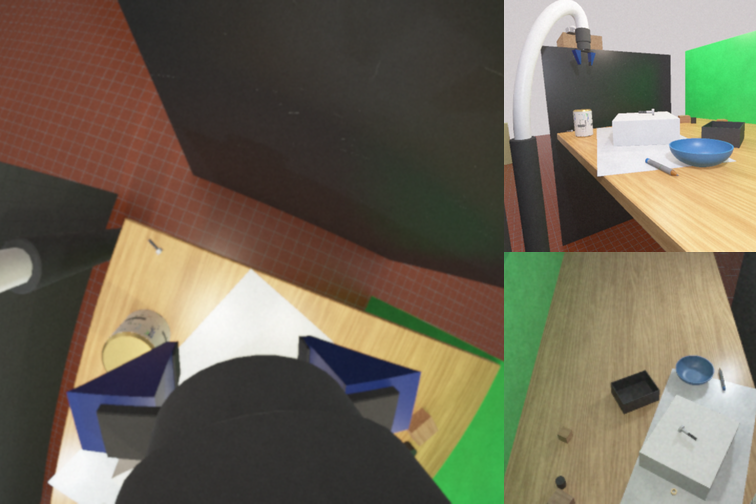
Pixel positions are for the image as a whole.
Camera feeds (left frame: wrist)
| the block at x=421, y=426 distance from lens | 49.7 cm |
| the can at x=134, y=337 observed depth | 34.6 cm |
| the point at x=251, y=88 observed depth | 27.8 cm |
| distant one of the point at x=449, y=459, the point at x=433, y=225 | the point at x=449, y=459 |
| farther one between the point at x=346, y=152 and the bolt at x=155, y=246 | the bolt at x=155, y=246 |
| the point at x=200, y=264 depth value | 45.7 cm |
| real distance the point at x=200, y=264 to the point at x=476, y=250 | 46.7 cm |
